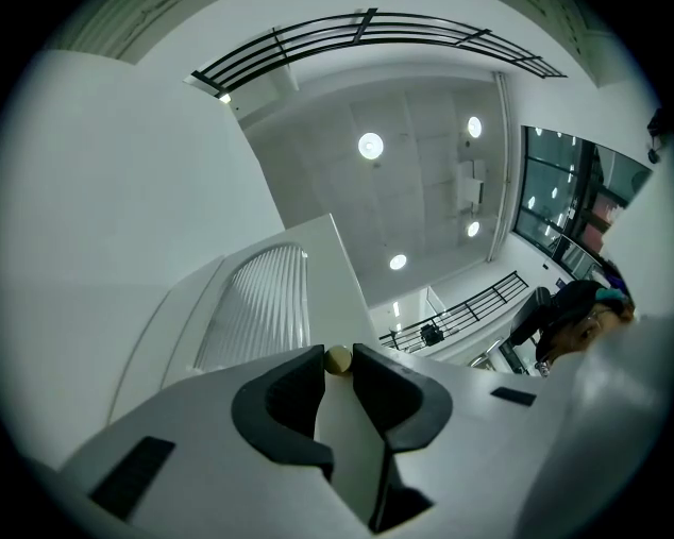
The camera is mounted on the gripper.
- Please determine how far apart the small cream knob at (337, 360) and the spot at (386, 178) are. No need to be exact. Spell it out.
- seventeen feet
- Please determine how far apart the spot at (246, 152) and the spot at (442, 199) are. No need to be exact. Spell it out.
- nineteen feet
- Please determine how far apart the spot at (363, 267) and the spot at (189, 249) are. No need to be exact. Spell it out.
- eighteen feet
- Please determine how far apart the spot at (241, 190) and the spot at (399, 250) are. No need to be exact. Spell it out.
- eighteen feet
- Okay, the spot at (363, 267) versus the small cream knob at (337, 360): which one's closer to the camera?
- the small cream knob at (337, 360)
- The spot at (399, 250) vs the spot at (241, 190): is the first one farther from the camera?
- yes
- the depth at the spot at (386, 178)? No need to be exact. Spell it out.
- fourteen feet
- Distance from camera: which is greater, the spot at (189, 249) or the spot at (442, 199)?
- the spot at (442, 199)
